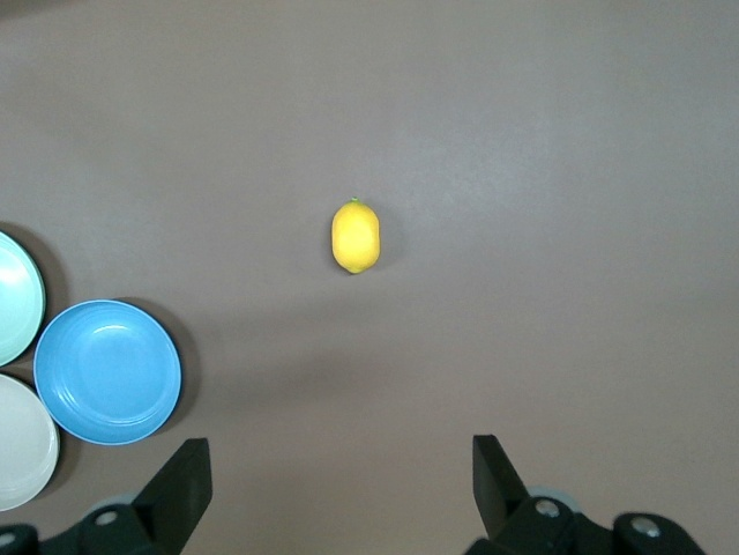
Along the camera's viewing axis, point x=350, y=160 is 57.6 cm out.
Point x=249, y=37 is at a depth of 56.2 cm.
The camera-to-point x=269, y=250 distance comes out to 59.1 cm.
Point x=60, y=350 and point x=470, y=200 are 57.7 cm apart.
